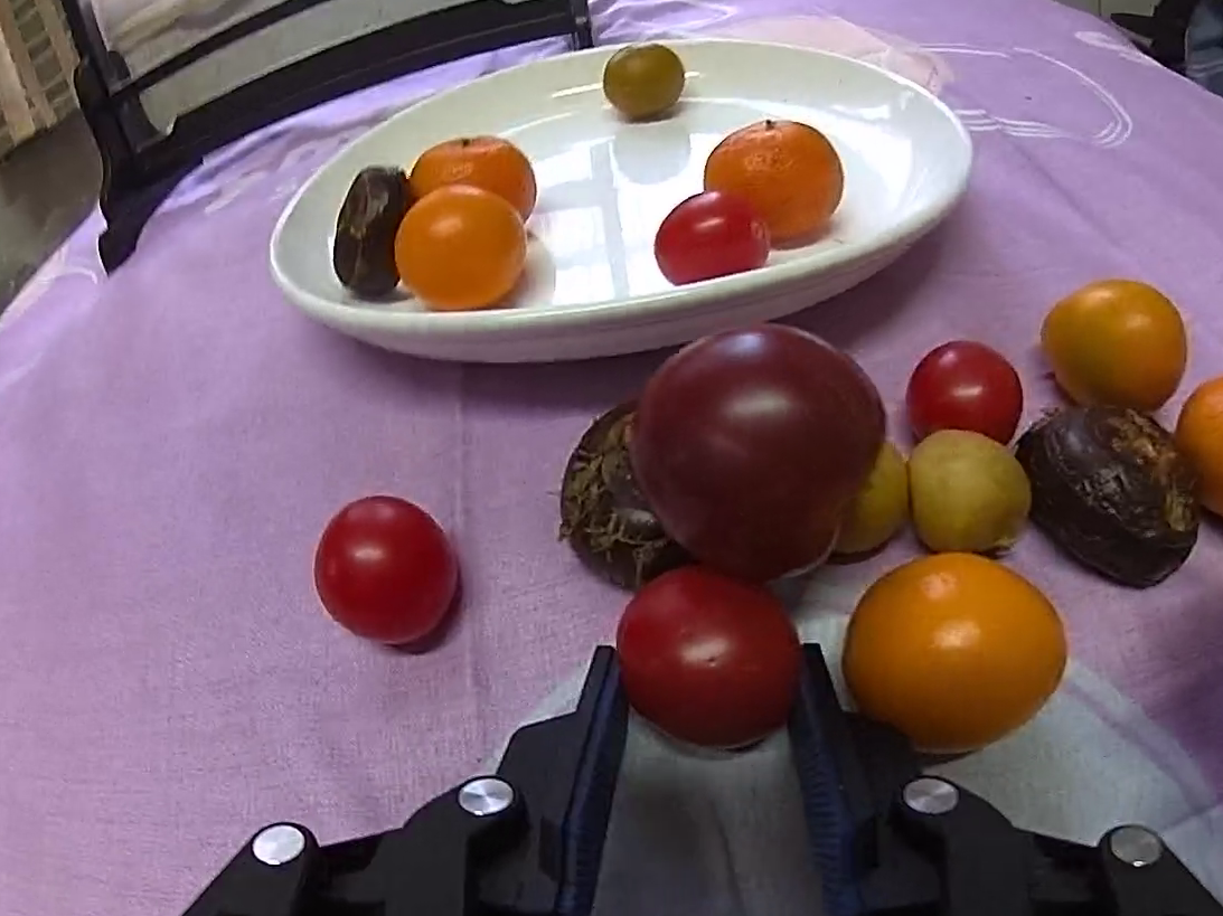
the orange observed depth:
4 inches
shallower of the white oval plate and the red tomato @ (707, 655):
the red tomato
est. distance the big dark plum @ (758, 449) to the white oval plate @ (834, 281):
3 inches
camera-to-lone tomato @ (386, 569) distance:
5 inches
